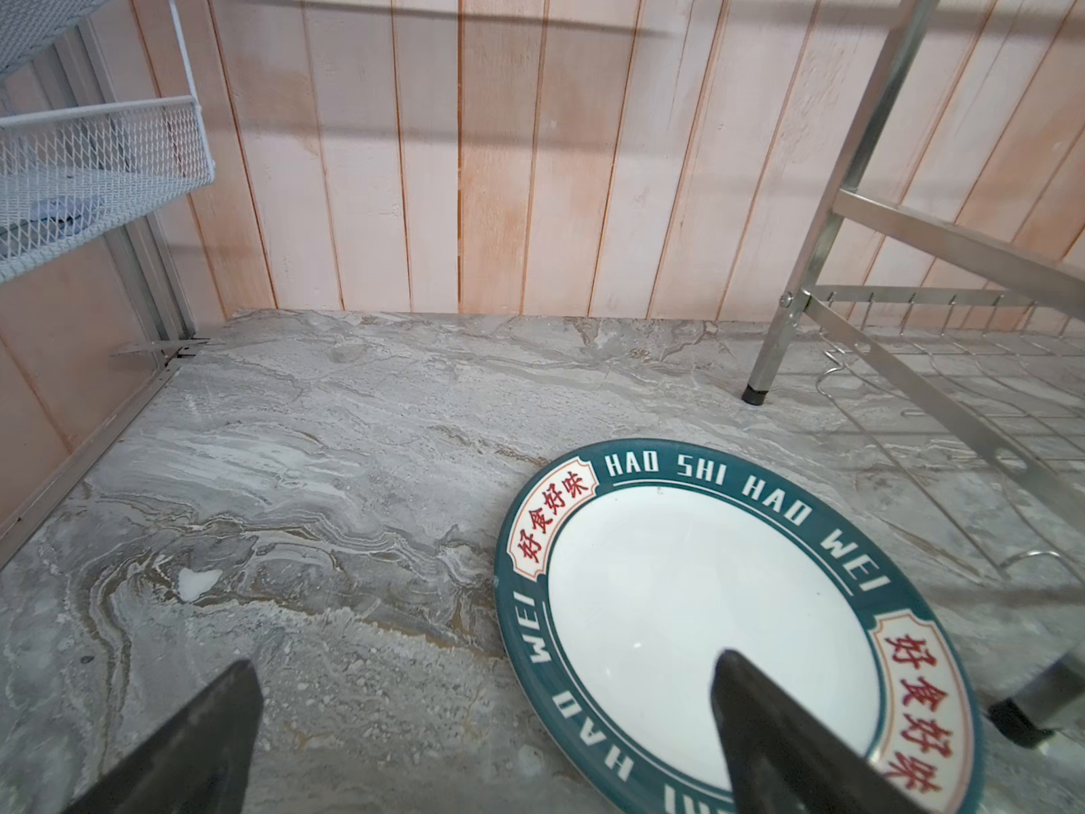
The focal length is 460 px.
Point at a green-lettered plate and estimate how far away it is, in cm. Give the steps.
Position in the image: (692, 619)
Edge pixels: (499, 626), (942, 626)
Size in the image = 942 − 499 = 443 px
True size ≈ 19.5 cm
Distance from the camera = focal length × true size ÷ size in the image = 460 × 19.5 ÷ 443 = 20.2 cm
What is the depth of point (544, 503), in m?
0.254
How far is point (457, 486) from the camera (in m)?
0.285
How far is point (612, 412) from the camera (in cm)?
34.9
